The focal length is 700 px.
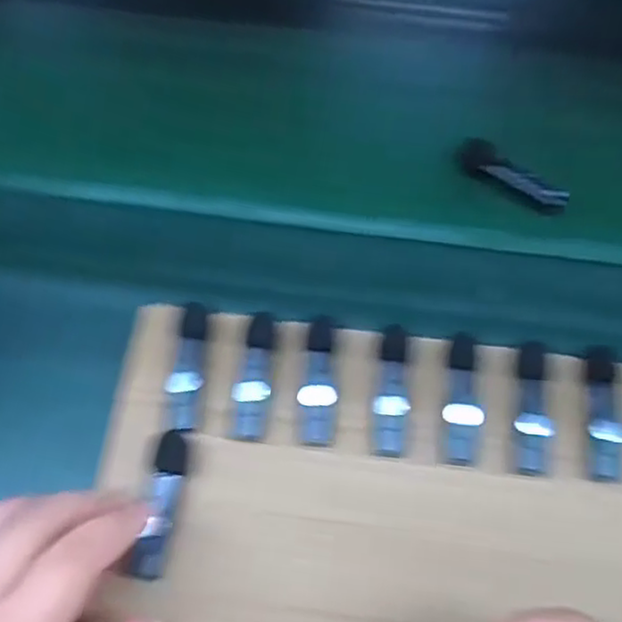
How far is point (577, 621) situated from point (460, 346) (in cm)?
13.8

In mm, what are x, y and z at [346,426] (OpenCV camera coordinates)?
(17, 55, 335)

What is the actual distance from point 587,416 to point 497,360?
49 millimetres

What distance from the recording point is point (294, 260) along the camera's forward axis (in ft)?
1.329

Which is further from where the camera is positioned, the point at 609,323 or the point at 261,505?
the point at 609,323

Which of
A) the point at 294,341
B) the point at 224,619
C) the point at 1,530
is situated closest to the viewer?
the point at 1,530

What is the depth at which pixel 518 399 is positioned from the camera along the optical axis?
33.5 cm

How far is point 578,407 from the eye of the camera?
33.6cm

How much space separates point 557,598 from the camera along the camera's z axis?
30.9cm

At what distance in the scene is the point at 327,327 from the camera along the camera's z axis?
1.165 feet

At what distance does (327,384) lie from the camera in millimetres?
338

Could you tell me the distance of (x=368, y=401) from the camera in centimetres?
33.6

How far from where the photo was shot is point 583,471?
0.328 m

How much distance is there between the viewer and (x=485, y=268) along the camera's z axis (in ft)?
1.297

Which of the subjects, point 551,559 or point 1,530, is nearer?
point 1,530

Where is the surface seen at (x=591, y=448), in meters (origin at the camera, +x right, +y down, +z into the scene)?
(0.132, 0.065, 0.329)

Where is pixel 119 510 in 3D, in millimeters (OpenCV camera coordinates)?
(-73, 77, 266)

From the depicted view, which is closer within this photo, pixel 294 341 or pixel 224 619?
pixel 224 619

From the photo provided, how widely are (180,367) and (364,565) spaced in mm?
127

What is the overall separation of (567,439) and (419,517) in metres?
0.079

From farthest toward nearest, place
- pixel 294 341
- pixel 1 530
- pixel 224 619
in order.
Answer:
pixel 294 341 → pixel 224 619 → pixel 1 530

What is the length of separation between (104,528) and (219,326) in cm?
12.0
